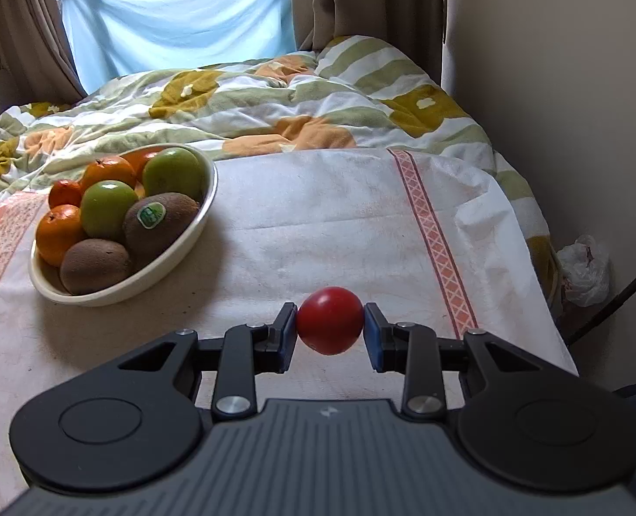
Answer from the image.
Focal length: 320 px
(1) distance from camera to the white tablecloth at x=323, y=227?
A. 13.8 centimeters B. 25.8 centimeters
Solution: B
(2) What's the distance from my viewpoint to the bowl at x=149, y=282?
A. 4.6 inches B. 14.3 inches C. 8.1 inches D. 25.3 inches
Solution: C
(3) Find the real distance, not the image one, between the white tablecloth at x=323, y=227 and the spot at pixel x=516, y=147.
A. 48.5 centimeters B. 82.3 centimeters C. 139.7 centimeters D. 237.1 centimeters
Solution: B
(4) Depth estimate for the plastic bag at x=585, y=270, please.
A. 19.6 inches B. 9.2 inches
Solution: A
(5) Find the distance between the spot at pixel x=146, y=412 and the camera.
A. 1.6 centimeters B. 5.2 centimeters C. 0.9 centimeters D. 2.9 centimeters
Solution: B
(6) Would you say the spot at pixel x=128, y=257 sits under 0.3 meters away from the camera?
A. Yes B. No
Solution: A
